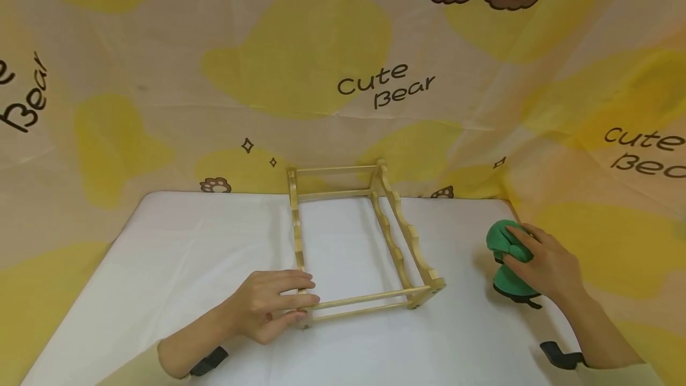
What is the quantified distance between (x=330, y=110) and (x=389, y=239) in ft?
1.136

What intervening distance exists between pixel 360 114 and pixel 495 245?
39.0 centimetres

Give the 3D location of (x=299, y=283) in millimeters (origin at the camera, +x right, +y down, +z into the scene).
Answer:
(-71, 151, 378)

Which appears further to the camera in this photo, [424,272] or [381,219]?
[381,219]

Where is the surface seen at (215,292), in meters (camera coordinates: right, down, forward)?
(-0.257, 0.217, 0.494)

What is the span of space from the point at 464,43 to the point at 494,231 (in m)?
0.384

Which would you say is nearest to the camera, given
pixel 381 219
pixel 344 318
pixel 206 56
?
pixel 206 56

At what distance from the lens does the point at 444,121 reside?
1.746 ft

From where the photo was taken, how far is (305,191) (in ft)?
2.329

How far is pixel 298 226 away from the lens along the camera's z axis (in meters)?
0.482

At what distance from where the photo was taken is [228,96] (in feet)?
1.506

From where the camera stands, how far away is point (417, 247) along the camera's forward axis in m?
0.472

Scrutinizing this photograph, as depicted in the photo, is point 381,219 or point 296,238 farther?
point 381,219

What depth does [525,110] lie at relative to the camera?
554mm

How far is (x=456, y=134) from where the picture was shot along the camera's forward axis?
1.823 ft

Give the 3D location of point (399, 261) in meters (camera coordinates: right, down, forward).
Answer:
(0.116, 0.169, 0.555)

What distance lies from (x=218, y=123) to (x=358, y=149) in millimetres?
302

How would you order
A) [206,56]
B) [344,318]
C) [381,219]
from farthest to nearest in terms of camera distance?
1. [381,219]
2. [344,318]
3. [206,56]

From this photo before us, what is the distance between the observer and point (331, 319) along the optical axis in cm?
46.9

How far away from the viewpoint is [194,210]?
2.075ft

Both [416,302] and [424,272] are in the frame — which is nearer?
[424,272]

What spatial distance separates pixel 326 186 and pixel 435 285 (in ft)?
1.318

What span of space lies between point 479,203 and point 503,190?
9.9 centimetres
